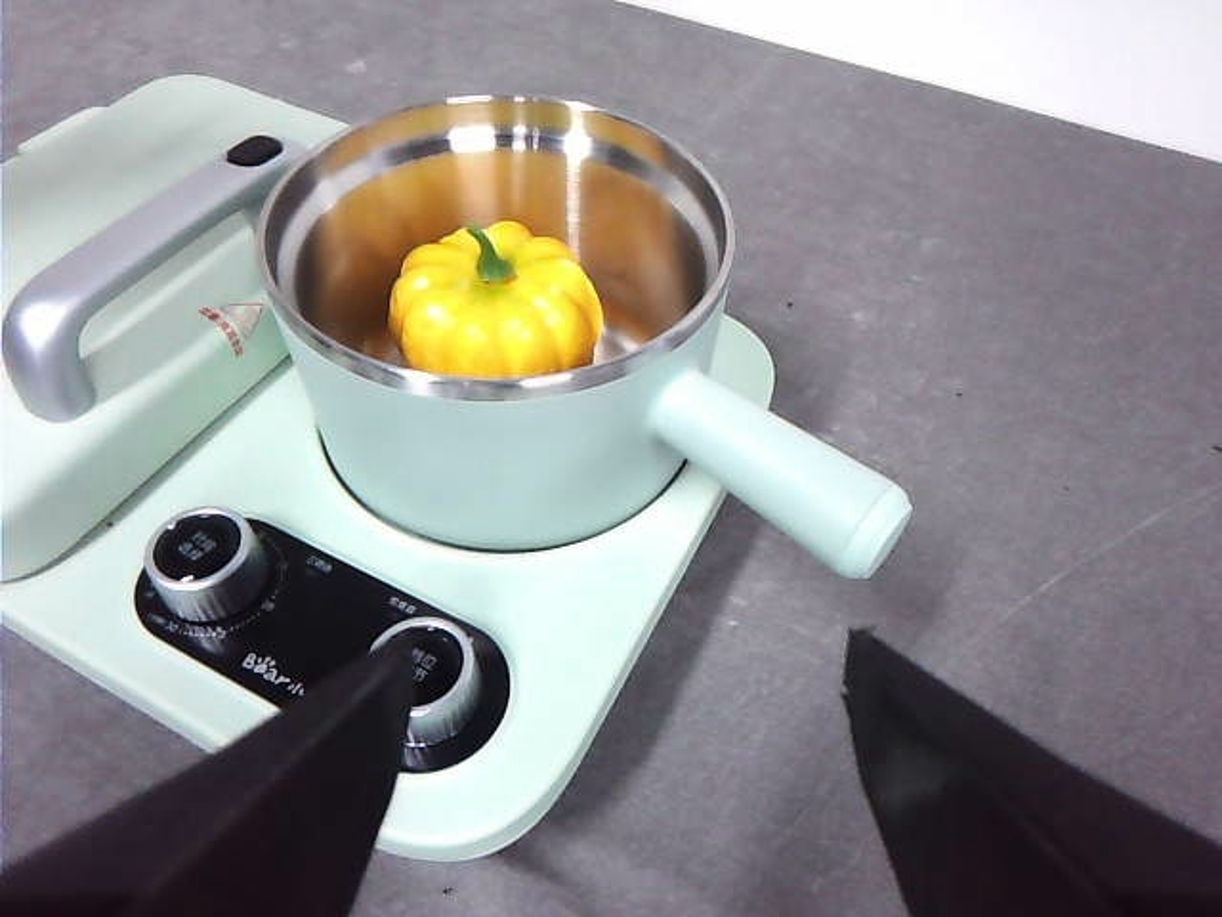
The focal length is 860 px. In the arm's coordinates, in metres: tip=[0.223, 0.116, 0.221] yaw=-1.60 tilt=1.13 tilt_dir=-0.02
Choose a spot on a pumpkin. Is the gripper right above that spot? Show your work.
Pumpkin: at (493, 304)
Spot straight below the gripper: below the picture
Offset right in the picture ≈ -0.051 m
Offset up in the picture ≈ 0.196 m
Picture right, in the arm's axes = (cos(yaw), sin(yaw)) = (cos(-1.60), sin(-1.60)) = (-0.029, -1.000)
Picture up, in the arm's axes = (-sin(yaw), cos(yaw)) = (1.000, -0.029)
Move = offset right × picture right + offset up × picture up = -0.051 × (-0.029, -1.000) + 0.196 × (1.000, -0.029) = (0.197, 0.045) m
Target = tip + move = (0.223, 0.116) + (0.197, 0.045) = (0.420, 0.161) m
Distance to move = √(0.197² + 0.045²) = 0.202 m
Lined up (within 0.02 m)? 0.202 ≥ 0.02, so no
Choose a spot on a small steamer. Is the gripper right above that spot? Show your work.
Small steamer: at (512, 436)
Spot straight below the gripper: below the picture
Offset right in the picture ≈ -0.036 m
Offset up in the picture ≈ 0.119 m
Picture right, in the arm's axes = (cos(yaw), sin(yaw)) = (cos(-1.60), sin(-1.60)) = (-0.029, -1.000)
Picture up, in the arm's axes = (-sin(yaw), cos(yaw)) = (1.000, -0.029)
Move = offset right × picture right + offset up × picture up = -0.036 × (-0.029, -1.000) + 0.119 × (1.000, -0.029) = (0.120, 0.033) m
Target = tip + move = (0.223, 0.116) + (0.120, 0.033) = (0.343, 0.149) m
Distance to move = √(0.120² + 0.033²) = 0.124 m
Lined up (within 0.02 m)? 0.124 ≥ 0.02, so no
